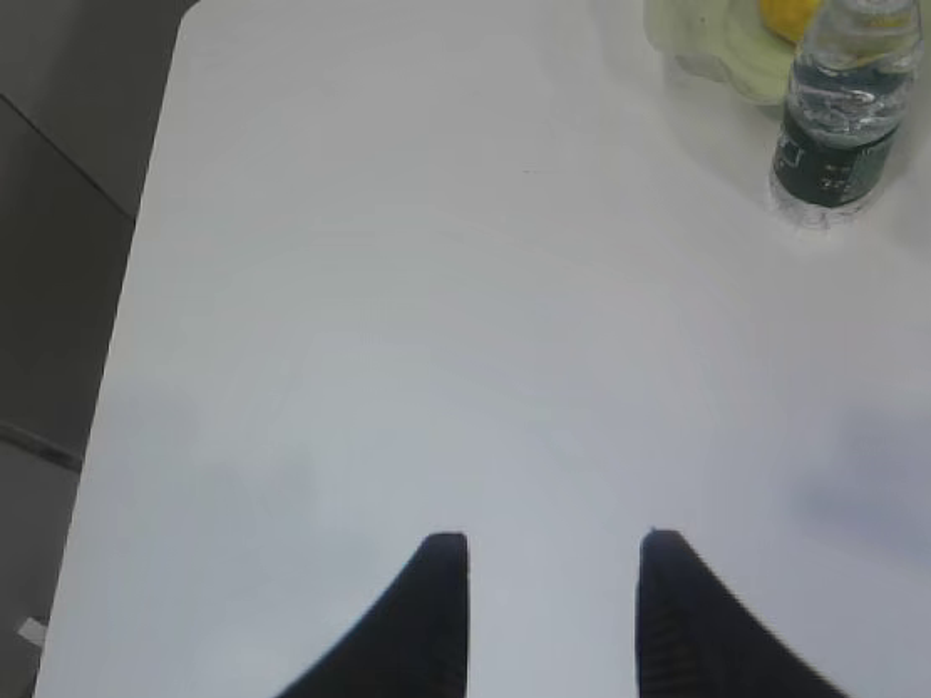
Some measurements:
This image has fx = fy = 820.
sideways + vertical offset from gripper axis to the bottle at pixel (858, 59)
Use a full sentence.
Move the gripper 5.7 in to the right and 2.8 in up.
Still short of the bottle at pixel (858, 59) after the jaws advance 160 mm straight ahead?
Yes.
